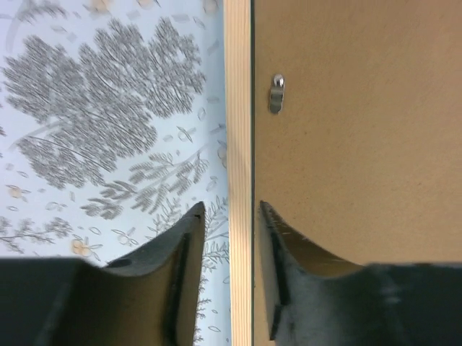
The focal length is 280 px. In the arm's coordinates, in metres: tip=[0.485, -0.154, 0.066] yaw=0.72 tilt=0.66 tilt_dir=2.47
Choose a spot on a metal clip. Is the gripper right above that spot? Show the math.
Metal clip: pixel (276, 93)
Going straight down, the gripper lands at: (240, 190)
Error right in the image ≈ 0.021 m
Error up in the image ≈ 0.062 m
Image right, in the arm's axes = (cos(yaw), sin(yaw)) = (cos(0.72), sin(0.72)) = (0.752, 0.659)
Image up, in the arm's axes = (-sin(yaw), cos(yaw)) = (-0.659, 0.752)
Move = error right * image right + error up * image up = 0.021 * (0.752, 0.659) + 0.062 * (-0.659, 0.752) = (-0.025, 0.060) m
Goal = tip + move = (0.485, -0.154) + (-0.025, 0.060) = (0.460, -0.094) m
Length of the move = sqrt((-0.025)^2 + 0.060^2) = 0.065 m
Lined up (within 0.02 m)? 0.065 >= 0.02, so no
